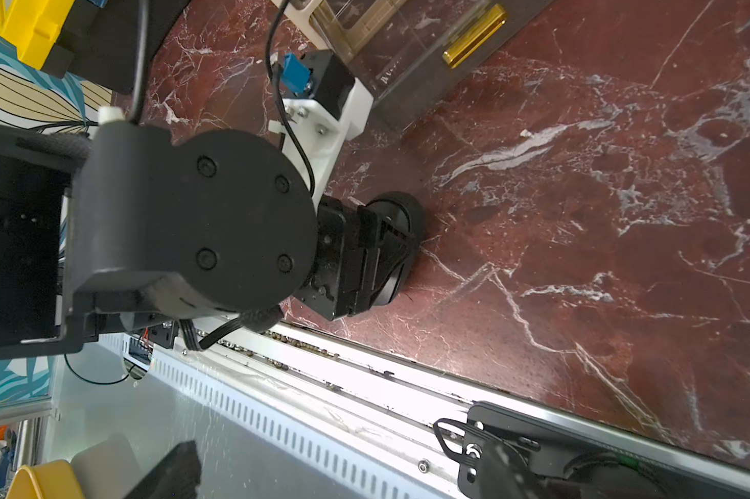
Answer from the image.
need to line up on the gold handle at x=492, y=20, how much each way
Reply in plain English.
That's 11.3 centimeters right and 12.4 centimeters up.
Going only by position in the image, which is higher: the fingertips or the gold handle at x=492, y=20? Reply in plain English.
The gold handle at x=492, y=20 is higher in the image.
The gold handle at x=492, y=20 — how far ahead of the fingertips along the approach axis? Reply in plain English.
About 23.7 centimeters along the axis.
